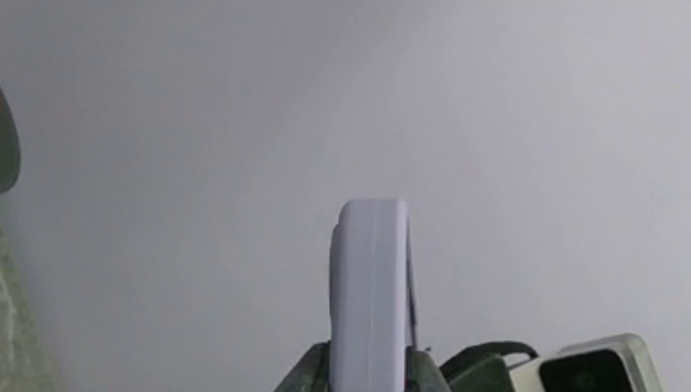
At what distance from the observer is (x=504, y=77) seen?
89.7cm

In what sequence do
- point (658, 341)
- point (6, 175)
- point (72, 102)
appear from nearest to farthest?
point (6, 175) → point (658, 341) → point (72, 102)

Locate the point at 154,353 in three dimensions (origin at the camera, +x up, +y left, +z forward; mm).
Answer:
(-182, 218, 888)

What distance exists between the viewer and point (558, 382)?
0.321 meters

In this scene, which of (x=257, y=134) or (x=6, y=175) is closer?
(x=6, y=175)

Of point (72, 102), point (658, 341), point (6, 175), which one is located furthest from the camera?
point (72, 102)

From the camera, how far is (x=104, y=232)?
0.906m

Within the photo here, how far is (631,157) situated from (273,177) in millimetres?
417

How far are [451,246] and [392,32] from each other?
255mm

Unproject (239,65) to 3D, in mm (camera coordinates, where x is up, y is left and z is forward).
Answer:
(148, 120, 914)

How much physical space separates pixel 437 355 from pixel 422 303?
64mm

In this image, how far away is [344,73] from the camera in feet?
2.970

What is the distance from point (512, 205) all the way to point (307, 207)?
0.776ft

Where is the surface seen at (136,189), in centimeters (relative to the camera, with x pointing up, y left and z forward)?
(0.5, 23.8, 90.8)

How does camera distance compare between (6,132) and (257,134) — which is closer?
(6,132)

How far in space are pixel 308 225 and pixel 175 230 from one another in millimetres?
153

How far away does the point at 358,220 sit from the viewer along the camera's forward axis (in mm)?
132

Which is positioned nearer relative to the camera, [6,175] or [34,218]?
[6,175]

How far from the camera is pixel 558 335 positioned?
0.872 metres

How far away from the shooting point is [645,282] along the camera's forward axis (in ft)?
2.867

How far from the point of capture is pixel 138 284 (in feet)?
2.943

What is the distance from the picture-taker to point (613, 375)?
301mm

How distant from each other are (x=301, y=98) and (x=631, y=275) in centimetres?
43.5
